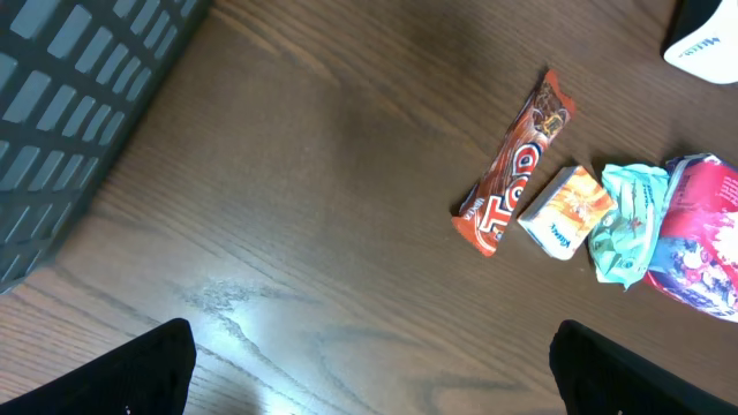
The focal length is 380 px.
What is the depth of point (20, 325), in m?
0.294
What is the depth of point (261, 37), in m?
0.323
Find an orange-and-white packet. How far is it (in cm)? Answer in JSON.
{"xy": [480, 223], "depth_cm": 32.7}
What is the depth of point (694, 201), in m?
0.329
